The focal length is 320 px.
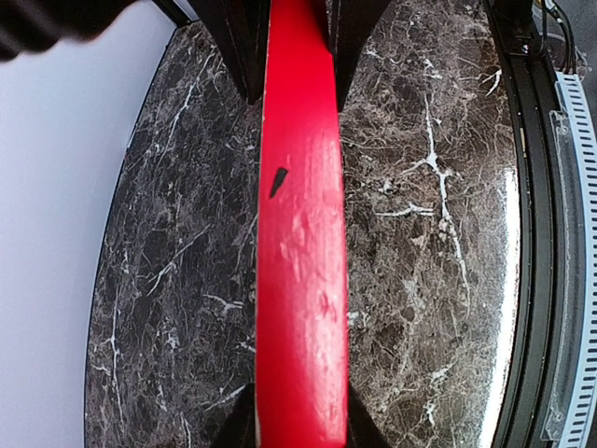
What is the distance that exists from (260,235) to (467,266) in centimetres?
32.3

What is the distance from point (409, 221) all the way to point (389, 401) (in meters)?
0.21

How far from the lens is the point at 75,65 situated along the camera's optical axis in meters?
0.49

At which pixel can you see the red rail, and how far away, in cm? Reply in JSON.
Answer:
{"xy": [298, 243], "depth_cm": 7.2}

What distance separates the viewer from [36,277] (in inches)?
18.29

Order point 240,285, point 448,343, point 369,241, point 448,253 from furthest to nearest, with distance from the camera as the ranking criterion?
1. point 240,285
2. point 369,241
3. point 448,253
4. point 448,343

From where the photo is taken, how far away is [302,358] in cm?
6.5

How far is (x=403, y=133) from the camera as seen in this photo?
15.26 inches

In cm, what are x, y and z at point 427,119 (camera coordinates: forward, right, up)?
(37.9, 18.1, 13.9)

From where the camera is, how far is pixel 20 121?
1.353 feet

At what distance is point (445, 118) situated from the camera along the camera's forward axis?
369 millimetres

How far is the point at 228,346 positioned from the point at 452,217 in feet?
1.09

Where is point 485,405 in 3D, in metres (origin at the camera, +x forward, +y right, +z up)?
(0.268, 0.215, -0.199)

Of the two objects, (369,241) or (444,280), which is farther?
(369,241)

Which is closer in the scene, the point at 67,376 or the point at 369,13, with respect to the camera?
the point at 369,13

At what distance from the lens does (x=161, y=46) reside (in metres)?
0.70

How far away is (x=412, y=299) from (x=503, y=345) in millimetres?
121

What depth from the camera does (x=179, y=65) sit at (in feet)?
2.06
